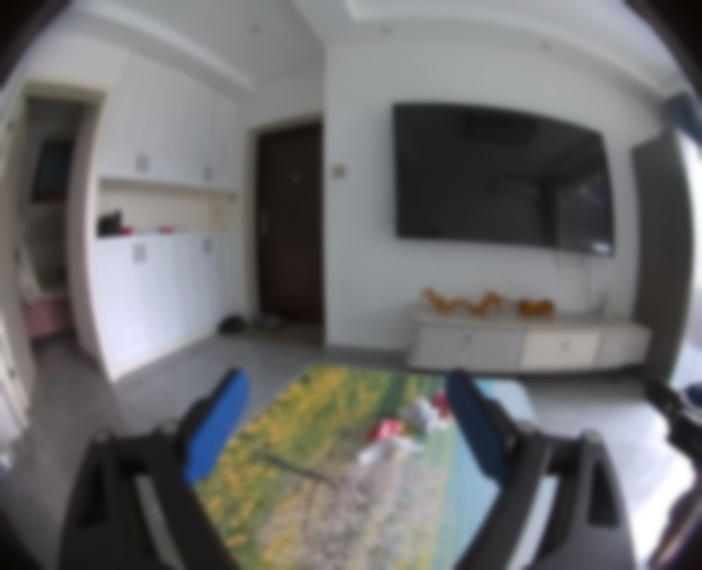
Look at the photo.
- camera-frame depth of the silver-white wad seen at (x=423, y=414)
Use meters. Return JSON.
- {"result_m": 0.45}
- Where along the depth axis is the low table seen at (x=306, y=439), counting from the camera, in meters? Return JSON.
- {"result_m": 0.44}
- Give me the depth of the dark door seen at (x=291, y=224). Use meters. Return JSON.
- {"result_m": 2.47}
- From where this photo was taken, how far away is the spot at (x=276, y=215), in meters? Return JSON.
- {"result_m": 2.50}
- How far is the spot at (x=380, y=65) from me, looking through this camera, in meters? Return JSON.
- {"result_m": 1.40}
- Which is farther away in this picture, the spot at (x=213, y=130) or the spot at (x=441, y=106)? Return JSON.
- {"result": "spot at (x=213, y=130)"}
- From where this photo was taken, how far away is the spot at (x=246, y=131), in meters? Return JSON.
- {"result_m": 2.20}
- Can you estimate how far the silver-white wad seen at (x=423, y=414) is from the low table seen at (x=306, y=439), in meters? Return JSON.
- {"result_m": 0.22}
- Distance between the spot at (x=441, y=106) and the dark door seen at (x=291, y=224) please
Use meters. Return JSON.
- {"result_m": 1.69}
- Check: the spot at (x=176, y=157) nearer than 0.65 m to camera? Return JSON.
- {"result": false}
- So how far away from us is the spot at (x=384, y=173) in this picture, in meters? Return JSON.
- {"result_m": 1.56}
